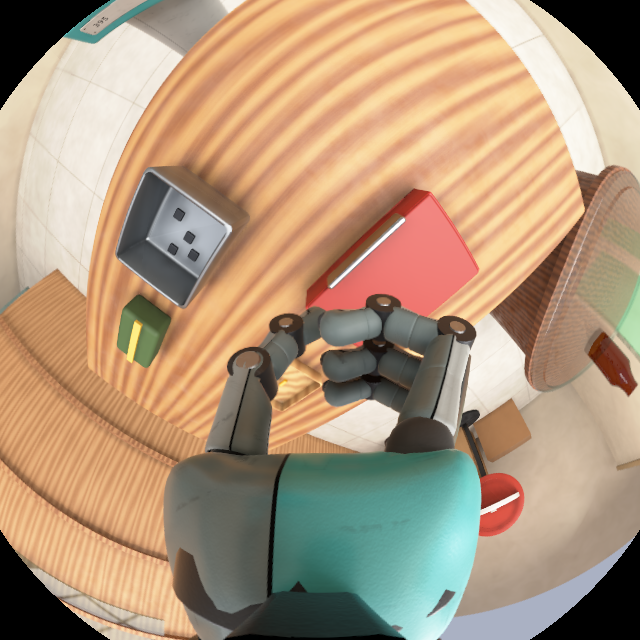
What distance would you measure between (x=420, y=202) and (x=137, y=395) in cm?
84.6

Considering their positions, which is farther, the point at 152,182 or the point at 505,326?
the point at 505,326

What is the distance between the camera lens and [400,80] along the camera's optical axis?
0.168 m

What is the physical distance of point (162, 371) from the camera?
46.6 cm

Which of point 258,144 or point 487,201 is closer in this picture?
point 258,144

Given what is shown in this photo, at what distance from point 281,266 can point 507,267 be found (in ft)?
1.322

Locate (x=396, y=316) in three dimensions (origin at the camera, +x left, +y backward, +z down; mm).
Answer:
(-26, -77, -1)

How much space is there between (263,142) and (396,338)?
0.956ft

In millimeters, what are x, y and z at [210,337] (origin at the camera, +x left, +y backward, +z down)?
(207, -403, 33)

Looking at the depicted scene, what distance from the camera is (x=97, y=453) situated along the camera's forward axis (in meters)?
0.729

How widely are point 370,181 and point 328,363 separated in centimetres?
26.7

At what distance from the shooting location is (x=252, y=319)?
1.249 feet

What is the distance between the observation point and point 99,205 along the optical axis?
82.4 centimetres

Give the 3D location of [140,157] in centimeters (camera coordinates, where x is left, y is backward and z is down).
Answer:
(27.0, -20.9, -24.4)

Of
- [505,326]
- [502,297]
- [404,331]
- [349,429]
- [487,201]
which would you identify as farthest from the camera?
[349,429]

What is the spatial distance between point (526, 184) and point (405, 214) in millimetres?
272

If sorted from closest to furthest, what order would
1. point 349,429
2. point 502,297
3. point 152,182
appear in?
point 152,182, point 502,297, point 349,429

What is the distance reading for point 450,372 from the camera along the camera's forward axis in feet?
0.178

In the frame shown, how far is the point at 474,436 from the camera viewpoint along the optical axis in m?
2.553

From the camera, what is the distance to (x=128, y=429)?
39.09 inches

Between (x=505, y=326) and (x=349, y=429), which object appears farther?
(x=349, y=429)

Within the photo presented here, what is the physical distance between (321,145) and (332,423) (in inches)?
84.21

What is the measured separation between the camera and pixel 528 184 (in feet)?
0.745
